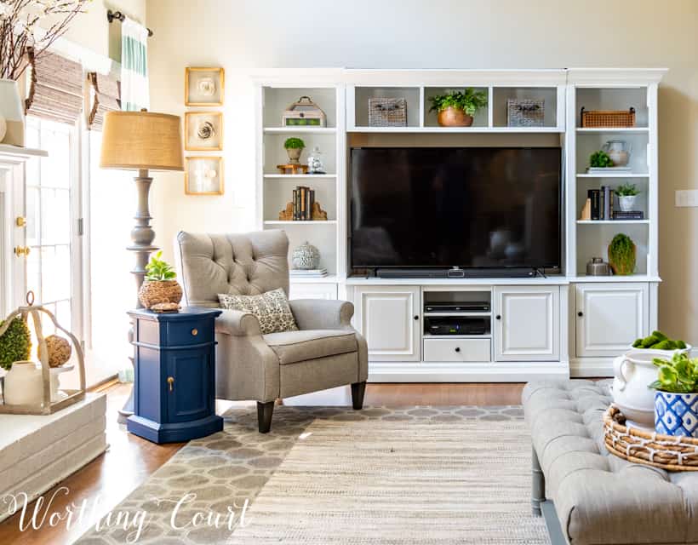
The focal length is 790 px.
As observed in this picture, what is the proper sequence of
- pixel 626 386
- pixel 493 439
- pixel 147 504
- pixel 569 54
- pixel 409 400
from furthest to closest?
pixel 569 54 → pixel 409 400 → pixel 493 439 → pixel 147 504 → pixel 626 386

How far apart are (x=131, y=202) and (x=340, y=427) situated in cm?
231

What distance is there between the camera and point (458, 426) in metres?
4.04

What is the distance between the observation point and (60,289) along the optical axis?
4703 millimetres

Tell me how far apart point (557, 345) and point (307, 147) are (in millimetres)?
2255

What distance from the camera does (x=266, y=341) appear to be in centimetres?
399

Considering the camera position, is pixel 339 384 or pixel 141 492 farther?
pixel 339 384

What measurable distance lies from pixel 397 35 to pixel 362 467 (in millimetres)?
3550

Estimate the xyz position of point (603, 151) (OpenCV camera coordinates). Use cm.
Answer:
(181, -86, 563)

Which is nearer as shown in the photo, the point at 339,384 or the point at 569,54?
the point at 339,384

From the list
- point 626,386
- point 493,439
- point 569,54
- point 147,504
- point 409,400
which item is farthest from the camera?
point 569,54

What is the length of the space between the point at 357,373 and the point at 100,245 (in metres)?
2.02

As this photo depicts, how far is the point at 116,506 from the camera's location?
2887 millimetres

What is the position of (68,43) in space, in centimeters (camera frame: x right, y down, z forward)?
(-159, -130, 448)

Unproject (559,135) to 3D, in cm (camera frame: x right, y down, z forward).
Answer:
(151, -98, 568)

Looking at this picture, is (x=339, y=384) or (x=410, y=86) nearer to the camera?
(x=339, y=384)

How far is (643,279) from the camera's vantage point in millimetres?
5340

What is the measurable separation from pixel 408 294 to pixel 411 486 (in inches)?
90.2

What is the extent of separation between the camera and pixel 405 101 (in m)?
5.53

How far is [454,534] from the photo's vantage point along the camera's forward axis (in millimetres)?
2631

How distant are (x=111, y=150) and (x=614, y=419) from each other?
279cm

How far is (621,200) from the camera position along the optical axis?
18.1ft

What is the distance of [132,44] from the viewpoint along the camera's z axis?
209 inches
